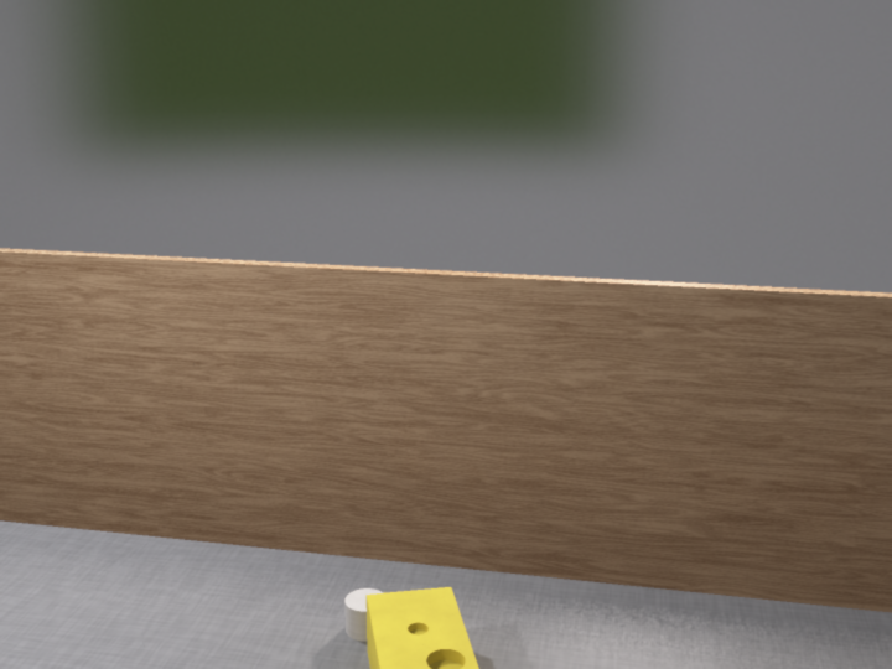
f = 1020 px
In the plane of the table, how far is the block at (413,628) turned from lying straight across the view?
80°

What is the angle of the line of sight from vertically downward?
73°

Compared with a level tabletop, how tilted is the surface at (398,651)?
0°

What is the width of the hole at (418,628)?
0.7 inches

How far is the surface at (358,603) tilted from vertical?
88°

